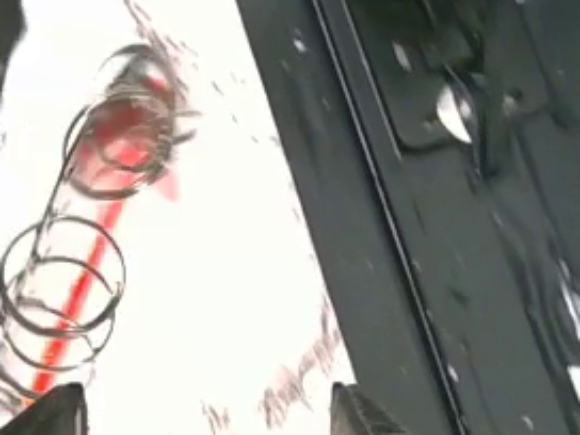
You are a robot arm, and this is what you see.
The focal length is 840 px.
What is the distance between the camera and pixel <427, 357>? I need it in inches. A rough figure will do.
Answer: Maybe 14 inches.
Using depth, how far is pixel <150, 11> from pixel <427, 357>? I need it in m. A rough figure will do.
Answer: The distance is about 0.20 metres.
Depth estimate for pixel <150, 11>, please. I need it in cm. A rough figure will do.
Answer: Approximately 40 centimetres.
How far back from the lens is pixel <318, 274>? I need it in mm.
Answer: 363 millimetres, roughly.
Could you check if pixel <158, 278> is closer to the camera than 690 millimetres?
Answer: yes
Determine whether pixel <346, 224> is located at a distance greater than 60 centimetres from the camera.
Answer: no
